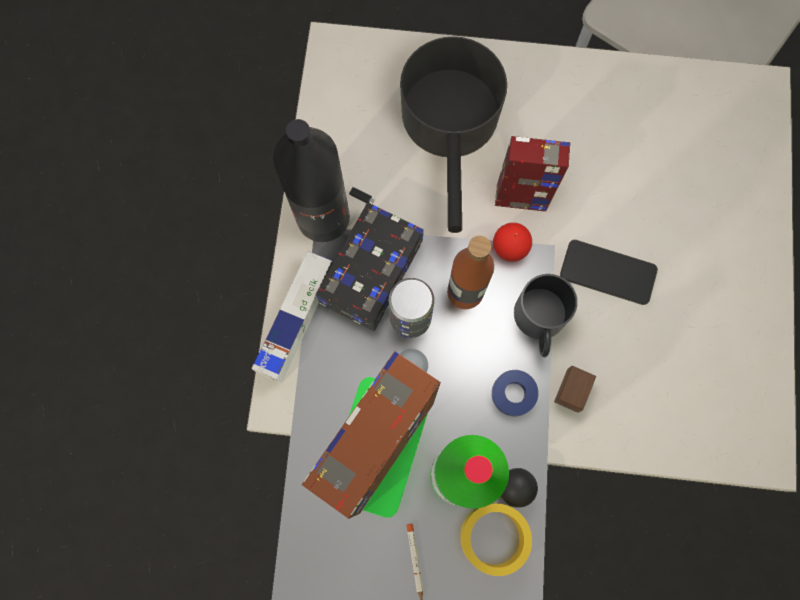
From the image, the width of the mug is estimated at 3.3 inches.
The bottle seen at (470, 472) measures 3.7 inches across.
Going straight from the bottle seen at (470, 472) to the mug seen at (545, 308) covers 17.0 inches.
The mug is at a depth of 48.0 inches.
